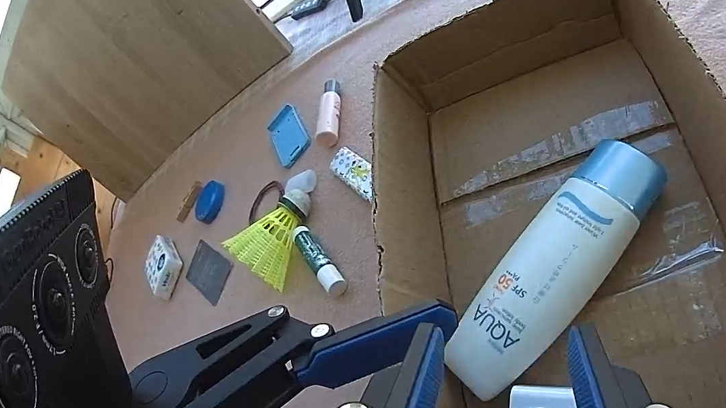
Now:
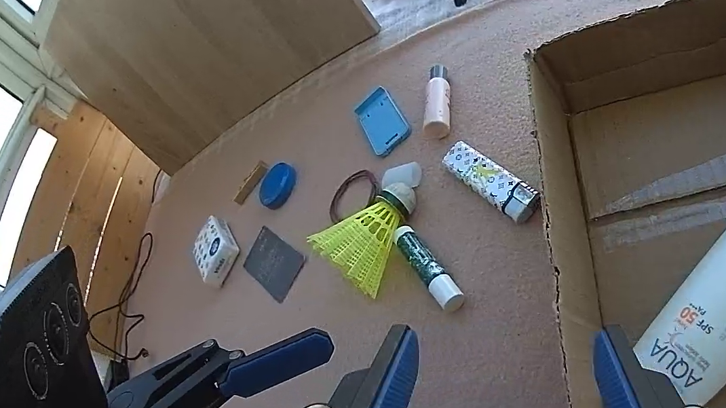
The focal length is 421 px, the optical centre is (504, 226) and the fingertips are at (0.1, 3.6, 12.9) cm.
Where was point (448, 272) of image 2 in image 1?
[333, 262]
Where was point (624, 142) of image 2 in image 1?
[474, 131]
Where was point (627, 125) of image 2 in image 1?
[477, 116]
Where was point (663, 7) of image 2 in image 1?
[491, 5]
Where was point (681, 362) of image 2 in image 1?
[498, 325]
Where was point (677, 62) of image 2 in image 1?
[519, 51]
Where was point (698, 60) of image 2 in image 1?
[544, 45]
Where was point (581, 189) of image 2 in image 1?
[434, 179]
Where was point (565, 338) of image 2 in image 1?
[383, 304]
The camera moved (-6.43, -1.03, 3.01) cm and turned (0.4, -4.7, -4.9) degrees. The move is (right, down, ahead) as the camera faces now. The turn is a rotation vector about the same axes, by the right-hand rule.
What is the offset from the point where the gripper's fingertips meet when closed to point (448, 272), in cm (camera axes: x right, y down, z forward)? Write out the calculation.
In image 1: (333, 262)
Lens distortion: too large to triangulate
Depth by eye ≈ 26.1 cm
Right of the camera = (x - centre x) · depth / focal length = (448 - 504) · 26.1 / 421 = -3.5 cm
Down from the camera = (y - centre y) · depth / focal length = (272 - 226) · 26.1 / 421 = 2.9 cm
Offset = (right, down, depth) - fingertips = (-3.5, 2.9, 26.1) - (0.1, 3.6, 12.9) = (-3.6, -0.7, 13.2) cm
Between the fingers? no
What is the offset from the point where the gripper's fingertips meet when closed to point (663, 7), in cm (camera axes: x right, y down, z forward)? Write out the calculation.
In image 1: (491, 5)
Lens distortion: too large to triangulate
Depth by eye ≈ 19.5 cm
Right of the camera ≈ 8.6 cm
Down from the camera ≈ -11.9 cm
Offset = (right, down, depth) - fingertips = (8.6, -11.9, 19.5) - (0.1, 3.6, 12.9) = (8.5, -15.5, 6.6) cm
Between the fingers? no
